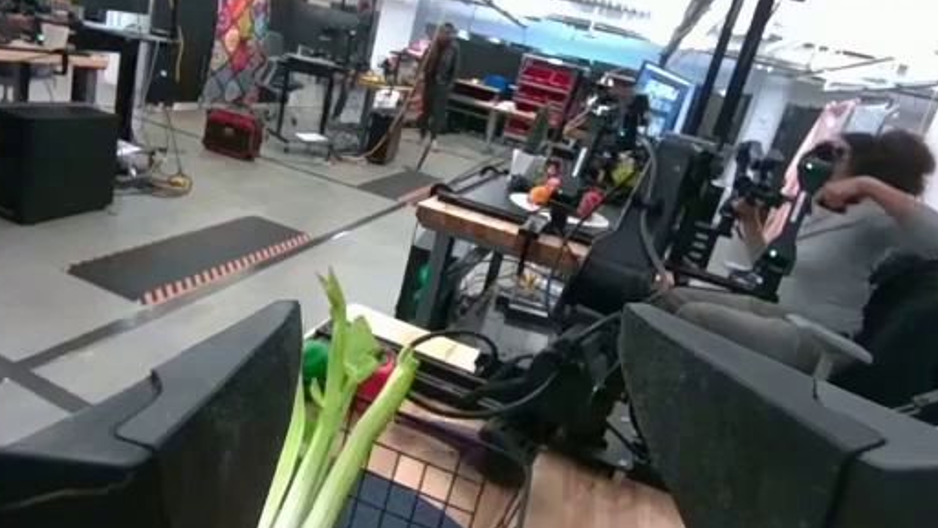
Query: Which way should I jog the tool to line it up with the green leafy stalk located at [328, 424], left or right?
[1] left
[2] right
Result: 1
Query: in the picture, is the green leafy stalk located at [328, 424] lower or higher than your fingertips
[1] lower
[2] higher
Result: 1
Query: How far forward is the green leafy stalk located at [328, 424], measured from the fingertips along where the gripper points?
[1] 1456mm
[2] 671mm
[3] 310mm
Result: 3
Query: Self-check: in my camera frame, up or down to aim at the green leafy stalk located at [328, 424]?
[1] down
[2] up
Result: 1
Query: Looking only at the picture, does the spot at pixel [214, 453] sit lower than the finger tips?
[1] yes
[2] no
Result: 1
